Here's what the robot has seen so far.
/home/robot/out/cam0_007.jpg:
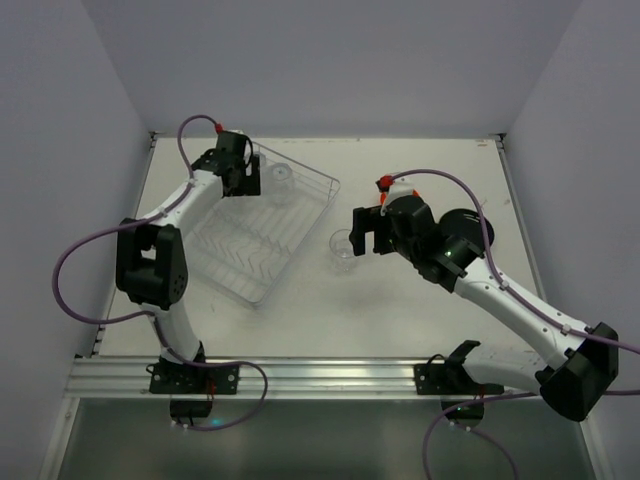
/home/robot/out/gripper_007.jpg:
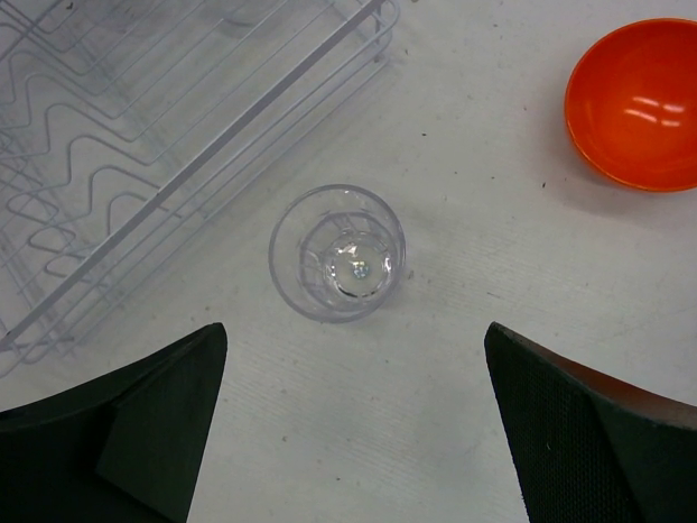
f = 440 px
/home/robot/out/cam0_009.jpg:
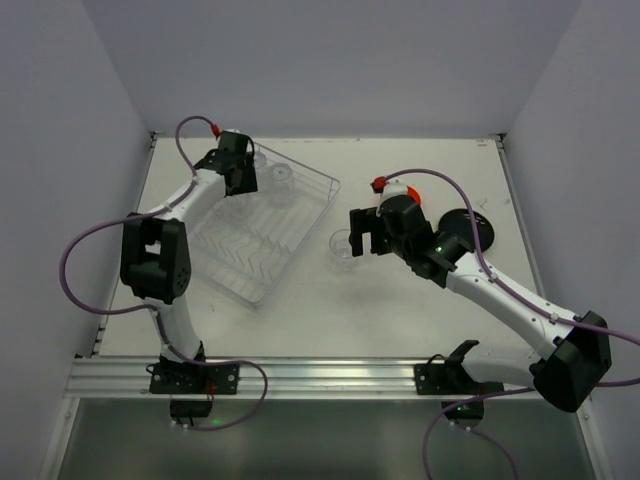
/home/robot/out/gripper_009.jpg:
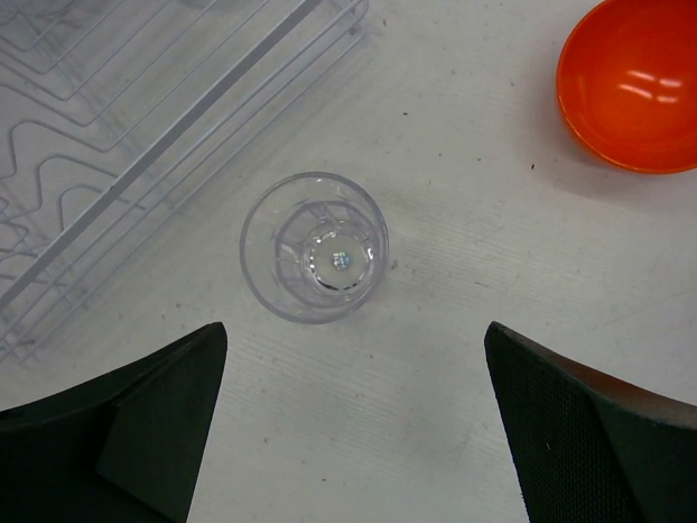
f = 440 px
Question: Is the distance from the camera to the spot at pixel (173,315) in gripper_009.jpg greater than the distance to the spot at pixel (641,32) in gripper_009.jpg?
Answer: Yep.

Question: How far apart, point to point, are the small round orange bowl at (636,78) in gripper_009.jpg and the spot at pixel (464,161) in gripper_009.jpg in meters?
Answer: Measured in 3D, the distance from the small round orange bowl at (636,78) in gripper_009.jpg to the spot at pixel (464,161) in gripper_009.jpg is 0.117 metres.

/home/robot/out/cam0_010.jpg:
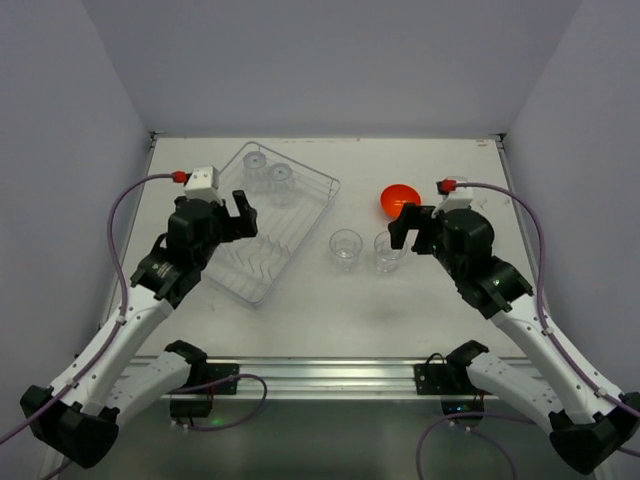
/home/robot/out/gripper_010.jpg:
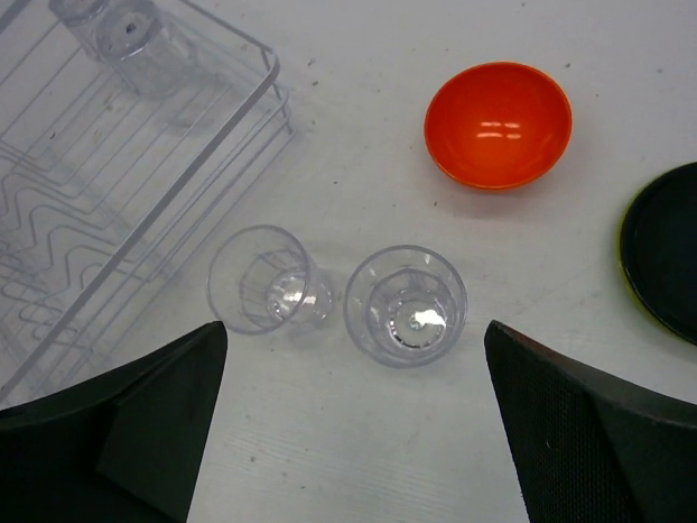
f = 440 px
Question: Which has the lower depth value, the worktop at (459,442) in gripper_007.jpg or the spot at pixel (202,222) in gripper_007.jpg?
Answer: Between the worktop at (459,442) in gripper_007.jpg and the spot at pixel (202,222) in gripper_007.jpg, the one closer to the camera is the worktop at (459,442) in gripper_007.jpg.

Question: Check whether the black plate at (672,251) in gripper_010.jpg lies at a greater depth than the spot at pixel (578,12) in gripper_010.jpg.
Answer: Nope.

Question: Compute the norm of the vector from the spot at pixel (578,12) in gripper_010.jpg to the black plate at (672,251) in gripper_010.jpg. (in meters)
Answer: The 3D distance between the spot at pixel (578,12) in gripper_010.jpg and the black plate at (672,251) in gripper_010.jpg comes to 0.245 metres.

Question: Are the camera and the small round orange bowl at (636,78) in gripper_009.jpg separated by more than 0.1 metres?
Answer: Yep.

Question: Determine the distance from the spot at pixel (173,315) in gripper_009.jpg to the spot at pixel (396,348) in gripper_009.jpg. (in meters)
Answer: From the spot at pixel (173,315) in gripper_009.jpg to the spot at pixel (396,348) in gripper_009.jpg it is 0.173 metres.

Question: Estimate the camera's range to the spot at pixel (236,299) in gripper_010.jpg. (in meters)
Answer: Seen from the camera, the spot at pixel (236,299) in gripper_010.jpg lies at a depth of 0.417 metres.

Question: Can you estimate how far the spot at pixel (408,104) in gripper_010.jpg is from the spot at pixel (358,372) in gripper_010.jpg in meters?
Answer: The distance of the spot at pixel (358,372) in gripper_010.jpg from the spot at pixel (408,104) in gripper_010.jpg is about 0.258 metres.

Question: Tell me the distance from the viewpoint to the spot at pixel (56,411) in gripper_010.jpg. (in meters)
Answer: The range from the camera to the spot at pixel (56,411) in gripper_010.jpg is 0.078 metres.

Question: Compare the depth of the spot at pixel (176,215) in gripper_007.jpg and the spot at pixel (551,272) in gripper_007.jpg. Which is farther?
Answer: For the spot at pixel (176,215) in gripper_007.jpg versus the spot at pixel (551,272) in gripper_007.jpg, the deeper object is the spot at pixel (176,215) in gripper_007.jpg.

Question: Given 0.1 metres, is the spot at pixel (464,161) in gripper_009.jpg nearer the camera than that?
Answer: Nope.

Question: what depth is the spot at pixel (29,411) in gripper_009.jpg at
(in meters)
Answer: In camera coordinates, the spot at pixel (29,411) in gripper_009.jpg has a depth of 0.080 metres.

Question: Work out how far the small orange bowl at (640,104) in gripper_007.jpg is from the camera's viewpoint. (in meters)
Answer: The photo places the small orange bowl at (640,104) in gripper_007.jpg at a depth of 0.296 metres.

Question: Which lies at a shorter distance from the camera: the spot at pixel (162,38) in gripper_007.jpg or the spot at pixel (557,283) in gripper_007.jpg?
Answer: For the spot at pixel (162,38) in gripper_007.jpg versus the spot at pixel (557,283) in gripper_007.jpg, closer to the camera is the spot at pixel (557,283) in gripper_007.jpg.

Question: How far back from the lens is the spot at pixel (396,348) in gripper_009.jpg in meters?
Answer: The camera is separated from the spot at pixel (396,348) in gripper_009.jpg by 0.313 metres.

